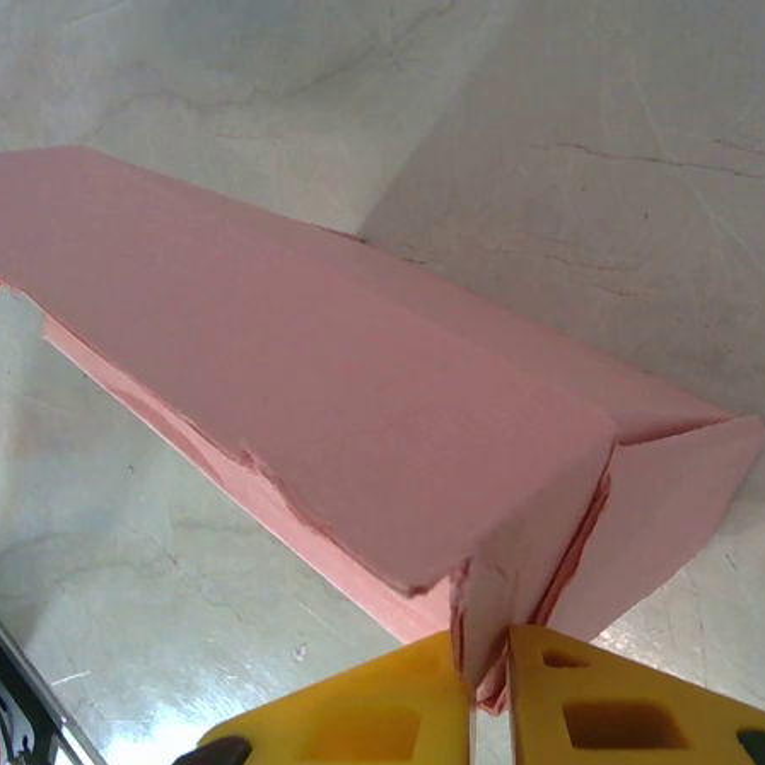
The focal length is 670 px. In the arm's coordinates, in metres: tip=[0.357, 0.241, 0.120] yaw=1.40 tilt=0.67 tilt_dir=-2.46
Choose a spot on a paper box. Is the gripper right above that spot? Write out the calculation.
Paper box: at (478, 473)
Going straight down, the gripper lands at: (491, 665)
Error right in the picture: about 0.003 m
Error up in the picture: about 0.028 m
Picture right, in the arm's axes = (cos(yaw), sin(yaw)) = (cos(1.40), sin(1.40)) = (0.170, 0.985)
Picture up, in the arm's axes = (-sin(yaw), cos(yaw)) = (-0.985, 0.170)
Move = error right * picture right + error up * picture up = 0.003 * (0.170, 0.985) + 0.028 * (-0.985, 0.170) = (-0.027, 0.008) m
Target = tip + move = (0.357, 0.241) + (-0.027, 0.008) = (0.330, 0.249) m
Length of the move = sqrt((-0.027)^2 + 0.008^2) = 0.028 m
Lined up (within 0.02 m)? 0.028 >= 0.02, so no
